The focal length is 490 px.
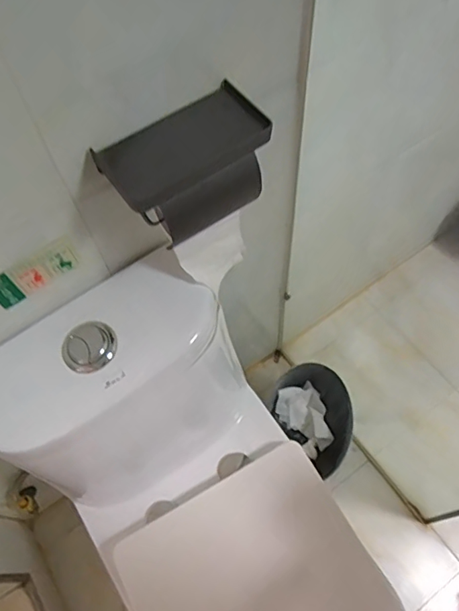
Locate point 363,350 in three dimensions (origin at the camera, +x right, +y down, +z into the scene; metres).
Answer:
(0.340, 0.115, 1.239)

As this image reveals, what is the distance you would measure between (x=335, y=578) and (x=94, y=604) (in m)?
0.601

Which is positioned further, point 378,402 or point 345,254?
point 345,254

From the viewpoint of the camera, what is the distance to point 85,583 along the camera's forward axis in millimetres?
1075

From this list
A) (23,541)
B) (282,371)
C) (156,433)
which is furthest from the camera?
(282,371)

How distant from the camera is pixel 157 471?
845mm

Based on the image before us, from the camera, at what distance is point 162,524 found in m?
0.753

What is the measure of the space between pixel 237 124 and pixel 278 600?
0.667 meters

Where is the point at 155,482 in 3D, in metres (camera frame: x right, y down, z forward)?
(-0.128, 0.305, 0.842)

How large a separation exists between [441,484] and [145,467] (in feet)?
2.253

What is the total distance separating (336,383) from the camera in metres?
1.026

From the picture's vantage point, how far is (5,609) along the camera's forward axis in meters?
0.945

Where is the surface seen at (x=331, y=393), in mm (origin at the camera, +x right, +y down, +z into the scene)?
(217, 189, 1043)

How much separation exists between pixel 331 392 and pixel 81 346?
60.8 centimetres

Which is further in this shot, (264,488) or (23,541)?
(23,541)

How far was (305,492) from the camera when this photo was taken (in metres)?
0.770

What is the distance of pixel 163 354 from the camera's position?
0.733 meters

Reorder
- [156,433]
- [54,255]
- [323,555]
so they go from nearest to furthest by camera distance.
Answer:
1. [54,255]
2. [323,555]
3. [156,433]

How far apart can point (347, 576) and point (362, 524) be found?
376mm

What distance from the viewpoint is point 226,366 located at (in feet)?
2.730

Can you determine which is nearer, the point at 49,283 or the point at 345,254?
the point at 49,283

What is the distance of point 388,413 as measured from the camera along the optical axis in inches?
45.90

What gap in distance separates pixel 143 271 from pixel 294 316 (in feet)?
2.293
